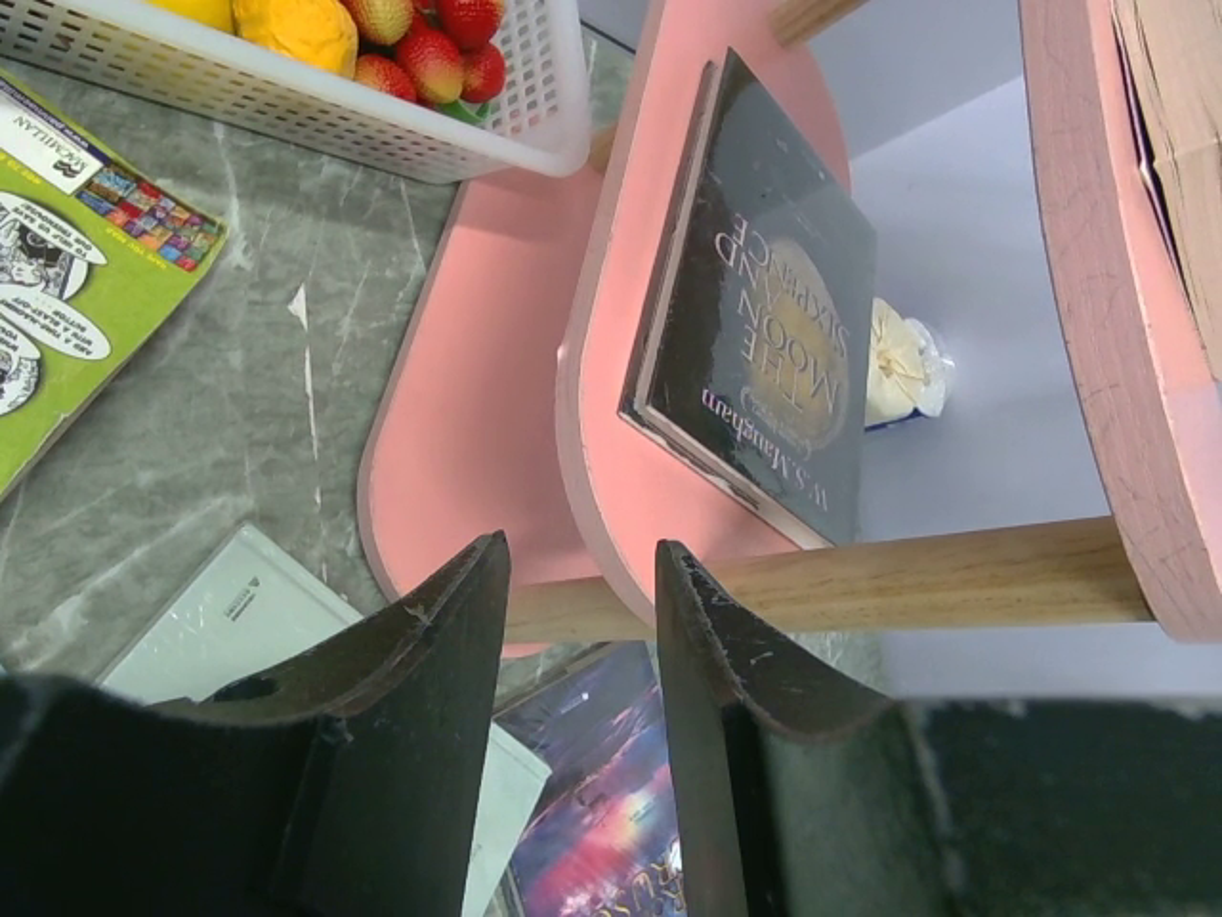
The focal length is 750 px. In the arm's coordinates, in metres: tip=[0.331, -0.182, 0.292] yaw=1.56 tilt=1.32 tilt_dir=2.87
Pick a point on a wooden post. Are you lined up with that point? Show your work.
Wooden post: pixel (1054, 572)
Going straight down, the gripper lands at: (185, 634)
Offset right in the picture: about 0.131 m
Offset up in the picture: about 0.007 m
Picture right, in the arm's axes = (cos(yaw), sin(yaw)) = (cos(1.56), sin(1.56)) = (0.011, 1.000)
Picture up, in the arm's axes = (-sin(yaw), cos(yaw)) = (-1.000, 0.011)
Move = offset right * picture right + offset up * picture up = 0.131 * (0.011, 1.000) + 0.007 * (-1.000, 0.011) = (-0.006, 0.131) m
Target = tip + move = (0.331, -0.182) + (-0.006, 0.131) = (0.325, -0.051) m
Distance to move = sqrt((-0.006)^2 + 0.131^2) = 0.131 m
Lined up (within 0.02 m)? 0.131 >= 0.02, so no
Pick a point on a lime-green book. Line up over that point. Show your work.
Lime-green book: pixel (104, 253)
Going straight down, the gripper lands at: (185, 634)
Offset right in the picture: about -0.064 m
Offset up in the picture: about 0.152 m
Picture right, in the arm's axes = (cos(yaw), sin(yaw)) = (cos(1.56), sin(1.56)) = (0.011, 1.000)
Picture up, in the arm's axes = (-sin(yaw), cos(yaw)) = (-1.000, 0.011)
Move = offset right * picture right + offset up * picture up = -0.064 * (0.011, 1.000) + 0.152 * (-1.000, 0.011) = (-0.153, -0.062) m
Target = tip + move = (0.331, -0.182) + (-0.153, -0.062) = (0.178, -0.244) m
Distance to move = sqrt((-0.153)^2 + (-0.062)^2) = 0.165 m
Lined up before moving (within 0.02 m)? 0.165 >= 0.02, so no
